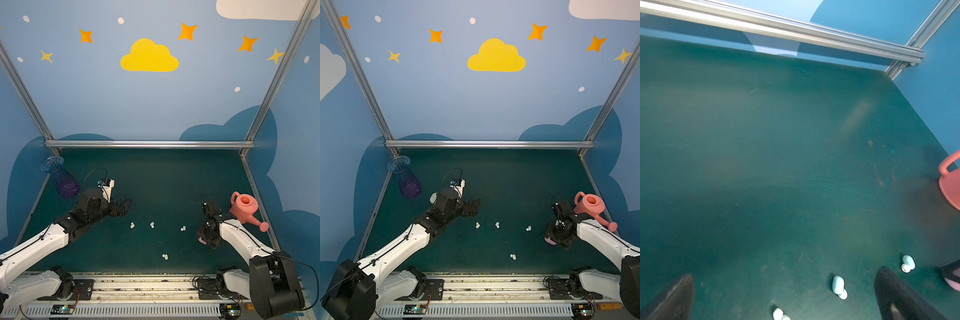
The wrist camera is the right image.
Tell me the distance from the camera to the point at (741, 173). Roughly is fine. about 0.28m
Okay, the earbud seen at (838, 287) versus the point at (865, 46): which one's closer to the camera? the earbud seen at (838, 287)
distance camera the point at (646, 232)
Roughly is fine. about 0.19m
the depth at the point at (679, 118)? Roughly is fine. about 0.28m
What's the range from the camera to the point at (771, 26)? Roughly is fine. about 0.40m
depth of the point at (784, 179)
Roughly is fine. about 0.31m
distance camera the point at (702, 89)
Roughly is fine. about 0.33m
